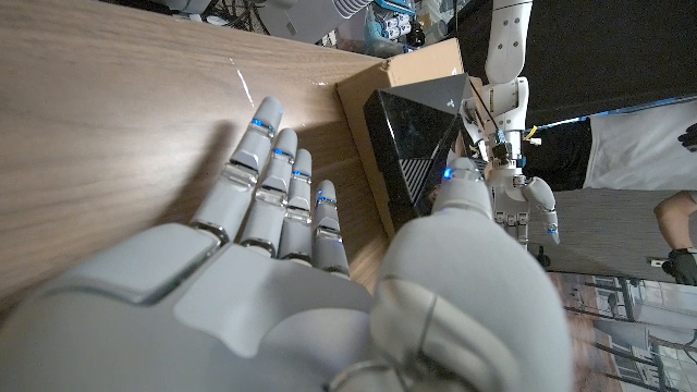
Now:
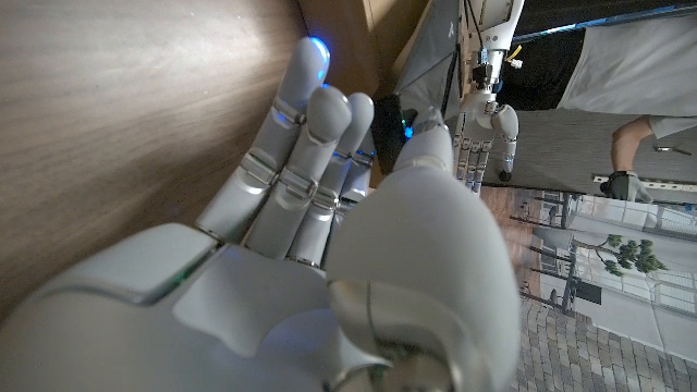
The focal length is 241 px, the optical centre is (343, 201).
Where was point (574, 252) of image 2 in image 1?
[656, 352]
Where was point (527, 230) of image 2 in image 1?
[586, 322]
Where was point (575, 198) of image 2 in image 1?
[635, 284]
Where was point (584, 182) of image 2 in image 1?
[639, 266]
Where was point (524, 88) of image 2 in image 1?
[543, 171]
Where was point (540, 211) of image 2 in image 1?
[596, 300]
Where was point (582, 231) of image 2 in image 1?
[657, 325]
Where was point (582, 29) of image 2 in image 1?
[586, 119]
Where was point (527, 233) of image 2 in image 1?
[587, 327]
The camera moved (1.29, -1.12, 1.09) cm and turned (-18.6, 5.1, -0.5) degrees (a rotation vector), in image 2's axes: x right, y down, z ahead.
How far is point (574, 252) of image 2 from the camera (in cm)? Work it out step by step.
Same point in image 1: (656, 352)
Lens distortion: small, but non-square pixels can throw off triangulation
Estimated depth: about 80.5 cm
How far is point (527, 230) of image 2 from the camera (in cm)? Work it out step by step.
Same point in image 1: (586, 322)
Lens distortion: small, but non-square pixels can throw off triangulation
Estimated depth: about 92.3 cm
